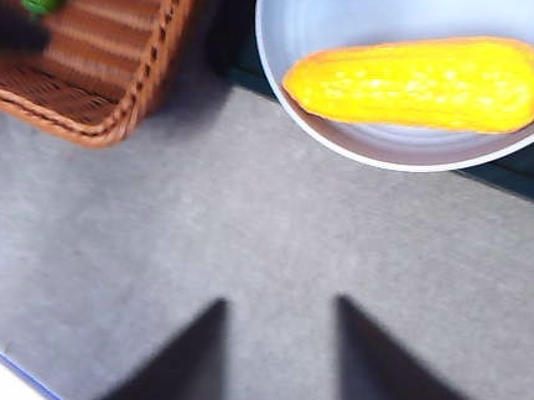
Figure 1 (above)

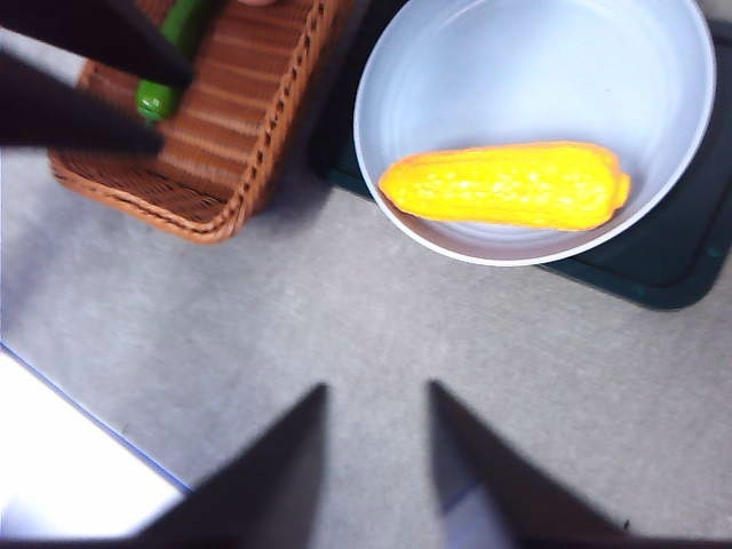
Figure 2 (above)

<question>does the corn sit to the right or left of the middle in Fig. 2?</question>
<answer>right</answer>
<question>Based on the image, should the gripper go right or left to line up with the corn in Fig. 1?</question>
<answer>right</answer>
